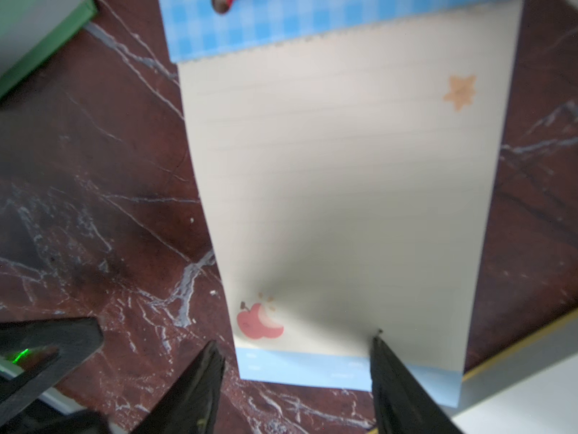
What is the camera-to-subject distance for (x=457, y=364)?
4.00 inches

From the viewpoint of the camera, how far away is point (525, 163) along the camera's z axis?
76mm

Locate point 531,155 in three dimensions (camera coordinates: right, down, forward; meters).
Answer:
(0.077, -0.018, 0.075)

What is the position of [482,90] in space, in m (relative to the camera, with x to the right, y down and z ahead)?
(0.054, -0.033, 0.066)

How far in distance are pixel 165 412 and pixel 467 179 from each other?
0.340ft

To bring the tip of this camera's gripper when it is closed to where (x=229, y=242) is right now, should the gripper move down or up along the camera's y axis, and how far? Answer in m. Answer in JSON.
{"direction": "up", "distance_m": 0.039}

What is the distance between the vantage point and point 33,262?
0.149 m

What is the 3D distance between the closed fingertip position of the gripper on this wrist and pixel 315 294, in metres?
0.022

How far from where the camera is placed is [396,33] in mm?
64

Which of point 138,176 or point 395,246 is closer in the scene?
point 395,246

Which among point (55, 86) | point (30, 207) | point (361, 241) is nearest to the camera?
point (361, 241)

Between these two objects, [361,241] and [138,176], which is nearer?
[361,241]

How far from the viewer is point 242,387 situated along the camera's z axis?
14.1cm

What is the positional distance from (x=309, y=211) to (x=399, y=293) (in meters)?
0.043

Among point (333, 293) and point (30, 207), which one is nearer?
point (333, 293)

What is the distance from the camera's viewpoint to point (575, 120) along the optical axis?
0.070m

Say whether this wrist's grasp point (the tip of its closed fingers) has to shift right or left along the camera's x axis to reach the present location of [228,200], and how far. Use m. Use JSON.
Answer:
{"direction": "left", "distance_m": 0.026}

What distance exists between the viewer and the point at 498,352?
0.099 metres

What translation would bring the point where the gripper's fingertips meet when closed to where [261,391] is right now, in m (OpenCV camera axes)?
(-0.018, 0.042, 0.043)

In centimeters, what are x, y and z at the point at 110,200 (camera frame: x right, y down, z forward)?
(-8.7, -0.8, 12.1)

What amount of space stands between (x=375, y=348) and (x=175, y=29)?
11.7 centimetres

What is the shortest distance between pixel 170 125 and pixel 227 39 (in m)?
0.046

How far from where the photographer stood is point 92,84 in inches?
4.06

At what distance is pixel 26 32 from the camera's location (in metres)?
0.091

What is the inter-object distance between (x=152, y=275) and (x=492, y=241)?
15.3cm

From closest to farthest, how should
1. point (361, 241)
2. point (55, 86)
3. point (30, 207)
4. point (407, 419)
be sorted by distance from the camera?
1. point (407, 419)
2. point (361, 241)
3. point (55, 86)
4. point (30, 207)

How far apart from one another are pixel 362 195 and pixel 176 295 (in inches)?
4.23
